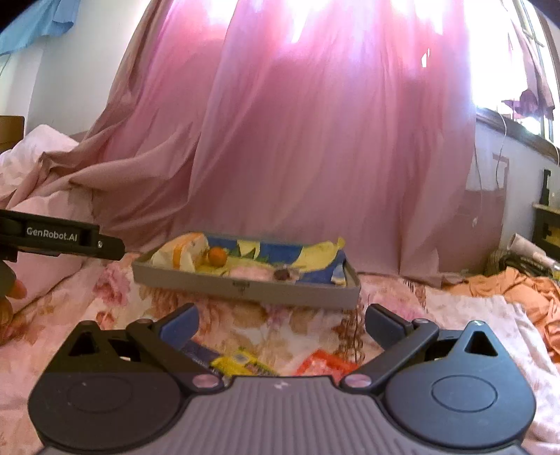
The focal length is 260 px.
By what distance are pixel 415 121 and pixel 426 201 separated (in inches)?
9.34

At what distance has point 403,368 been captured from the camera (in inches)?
2.44

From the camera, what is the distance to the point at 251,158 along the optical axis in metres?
0.63

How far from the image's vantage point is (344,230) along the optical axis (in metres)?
0.65

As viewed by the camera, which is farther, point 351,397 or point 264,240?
point 264,240

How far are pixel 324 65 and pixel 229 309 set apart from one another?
23.26 inches

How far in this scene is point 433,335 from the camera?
74mm

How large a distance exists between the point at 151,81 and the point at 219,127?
0.25 m

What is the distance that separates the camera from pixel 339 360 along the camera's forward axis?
334 millimetres

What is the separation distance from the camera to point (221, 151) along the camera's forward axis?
62.2cm

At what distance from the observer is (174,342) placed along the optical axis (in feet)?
0.31

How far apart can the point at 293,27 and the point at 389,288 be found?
725mm

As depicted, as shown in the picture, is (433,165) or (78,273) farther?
(433,165)

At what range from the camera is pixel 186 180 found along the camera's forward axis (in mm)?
558

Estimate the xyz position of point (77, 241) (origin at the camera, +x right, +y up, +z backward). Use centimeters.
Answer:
(-11.6, 0.1, -11.4)

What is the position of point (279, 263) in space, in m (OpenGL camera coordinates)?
(-0.005, -0.042, -0.541)

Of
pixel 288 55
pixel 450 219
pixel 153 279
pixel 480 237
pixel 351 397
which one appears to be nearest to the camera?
pixel 351 397

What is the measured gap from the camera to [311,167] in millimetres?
585

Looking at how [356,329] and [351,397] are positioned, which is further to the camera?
[356,329]

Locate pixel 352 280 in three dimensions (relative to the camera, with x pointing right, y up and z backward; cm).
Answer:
(11.5, -6.1, -40.6)

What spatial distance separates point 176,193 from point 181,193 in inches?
0.40

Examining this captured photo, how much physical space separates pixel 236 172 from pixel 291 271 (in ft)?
1.02

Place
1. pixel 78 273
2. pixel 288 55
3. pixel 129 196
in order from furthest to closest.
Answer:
pixel 288 55
pixel 129 196
pixel 78 273
